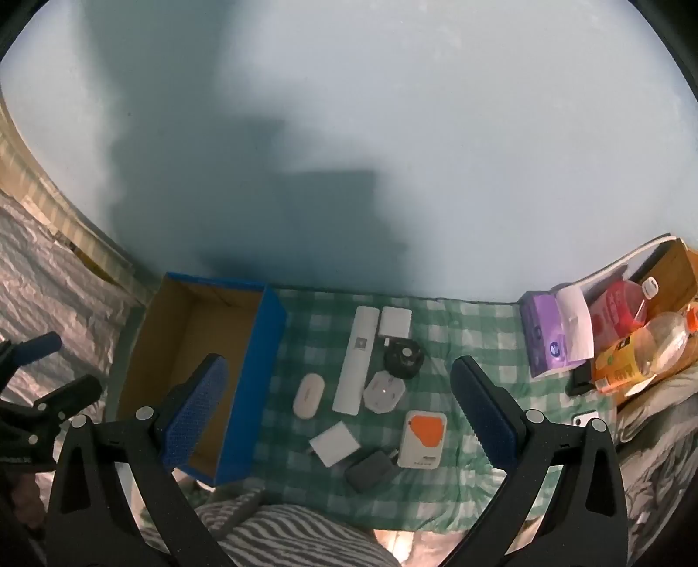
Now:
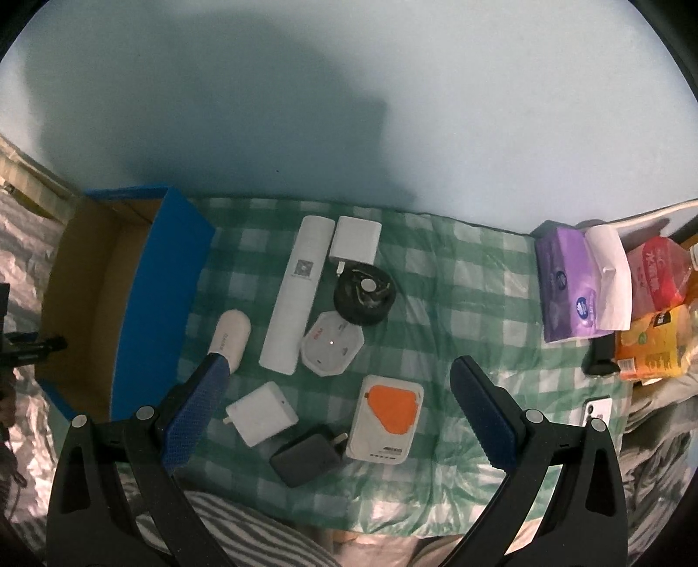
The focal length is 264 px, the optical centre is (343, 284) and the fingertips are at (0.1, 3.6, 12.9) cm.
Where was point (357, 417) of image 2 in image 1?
[404, 438]
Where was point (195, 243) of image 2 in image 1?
[276, 324]
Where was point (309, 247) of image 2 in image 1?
[363, 329]
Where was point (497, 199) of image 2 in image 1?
[489, 284]
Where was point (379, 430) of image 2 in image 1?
[419, 445]
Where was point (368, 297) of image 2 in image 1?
[407, 360]
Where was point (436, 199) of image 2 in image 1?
[445, 286]
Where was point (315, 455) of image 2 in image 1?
[378, 465]
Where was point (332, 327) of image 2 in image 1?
[384, 381]
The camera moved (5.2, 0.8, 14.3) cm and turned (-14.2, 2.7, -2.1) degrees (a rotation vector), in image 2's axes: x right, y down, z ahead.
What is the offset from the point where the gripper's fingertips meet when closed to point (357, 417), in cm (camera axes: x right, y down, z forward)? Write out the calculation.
Same point in image 1: (404, 438)
Lens distortion: too large to triangulate
Depth by eye ≈ 23.3 cm
Right of the camera ≈ 1.4 cm
Down from the camera ≈ 12.9 cm
Offset = (right, down, depth) - fingertips = (1.4, 12.9, 23.3) - (0.1, 3.6, 12.9) = (1.3, 9.3, 10.4) cm
Between the fingers? no
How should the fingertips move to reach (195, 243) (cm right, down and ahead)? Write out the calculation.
Same point in image 1: (276, 324)
Lens distortion: too large to triangulate
Depth by eye ≈ 28.8 cm
Right of the camera ≈ -18.4 cm
Down from the camera ≈ -5.2 cm
Offset = (right, down, depth) - fingertips = (-18.4, -5.2, 28.8) - (0.1, 3.6, 12.9) = (-18.5, -8.8, 15.9) cm
Between the fingers? no
